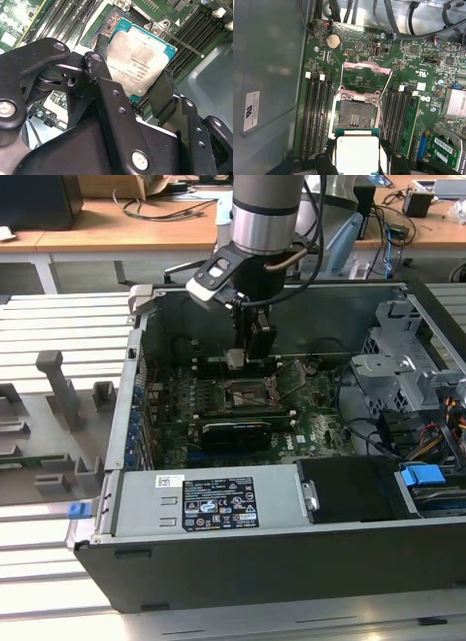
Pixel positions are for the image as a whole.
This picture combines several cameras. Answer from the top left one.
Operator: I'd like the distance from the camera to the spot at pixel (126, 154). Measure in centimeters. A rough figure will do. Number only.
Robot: 6
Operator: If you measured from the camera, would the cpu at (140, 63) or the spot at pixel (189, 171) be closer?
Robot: spot at pixel (189, 171)
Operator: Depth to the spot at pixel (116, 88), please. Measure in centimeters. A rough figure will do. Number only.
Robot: 9
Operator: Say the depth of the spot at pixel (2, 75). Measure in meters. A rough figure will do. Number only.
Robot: 0.07
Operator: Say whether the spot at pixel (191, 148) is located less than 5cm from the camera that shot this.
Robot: no
